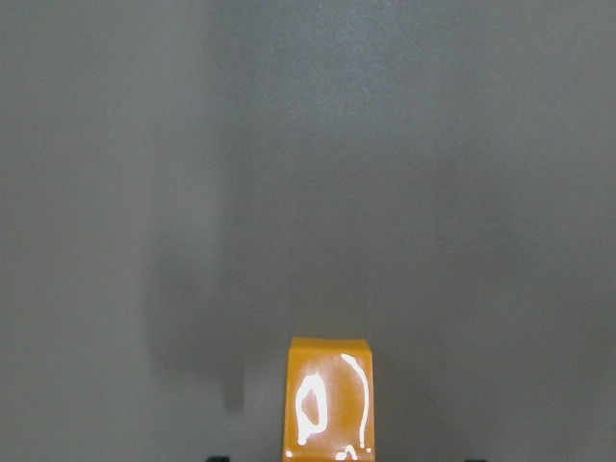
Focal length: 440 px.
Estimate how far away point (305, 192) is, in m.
0.19
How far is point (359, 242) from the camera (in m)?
0.18
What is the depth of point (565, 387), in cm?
18.2
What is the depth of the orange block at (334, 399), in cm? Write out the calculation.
Real size ≈ 3.0 cm
Edge pixels: (286, 399), (372, 399)
Size in pixels = 372 − 286 = 86 px
Depth = focal length × real size ÷ size in pixels = 440 × 3.0 ÷ 86 = 15.3 cm
